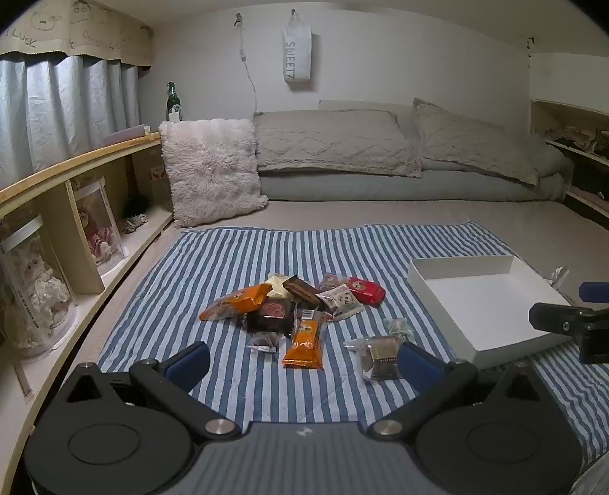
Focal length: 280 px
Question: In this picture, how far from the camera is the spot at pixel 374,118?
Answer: About 1190 millimetres.

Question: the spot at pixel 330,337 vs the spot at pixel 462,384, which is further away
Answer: The spot at pixel 330,337.

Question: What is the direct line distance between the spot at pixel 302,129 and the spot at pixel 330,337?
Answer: About 959 millimetres.

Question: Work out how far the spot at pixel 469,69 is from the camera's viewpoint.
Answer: About 1109 millimetres.

